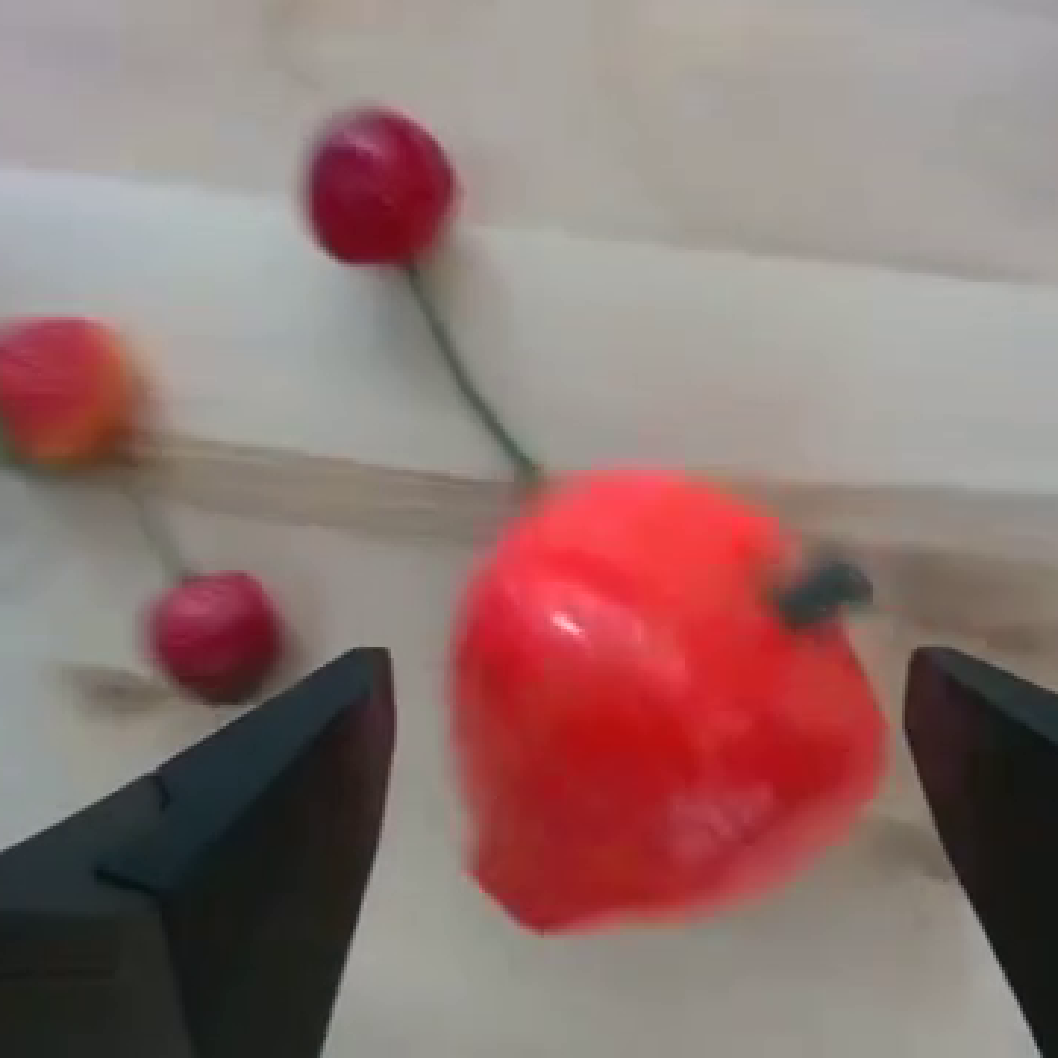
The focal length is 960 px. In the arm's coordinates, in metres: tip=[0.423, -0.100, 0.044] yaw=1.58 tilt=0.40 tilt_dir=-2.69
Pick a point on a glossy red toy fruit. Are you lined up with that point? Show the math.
Glossy red toy fruit: pixel (656, 697)
Spot straight below the gripper: (685, 674)
Error right in the image: about -0.003 m
Error up in the image: about -0.003 m
Image right, in the arm's axes = (cos(yaw), sin(yaw)) = (cos(1.58), sin(1.58)) = (-0.009, 1.000)
Image up, in the arm's axes = (-sin(yaw), cos(yaw)) = (-1.000, -0.009)
Move = error right * image right + error up * image up = -0.003 * (-0.009, 1.000) + (-0.003) * (-1.000, -0.009) = (0.003, -0.003) m
Goal = tip + move = (0.423, -0.100) + (0.003, -0.003) = (0.426, -0.103) m
Length of the move = sqrt(0.003^2 + (-0.003)^2) = 0.004 m
Lined up (within 0.02 m)? 0.004 < 0.02, so yes
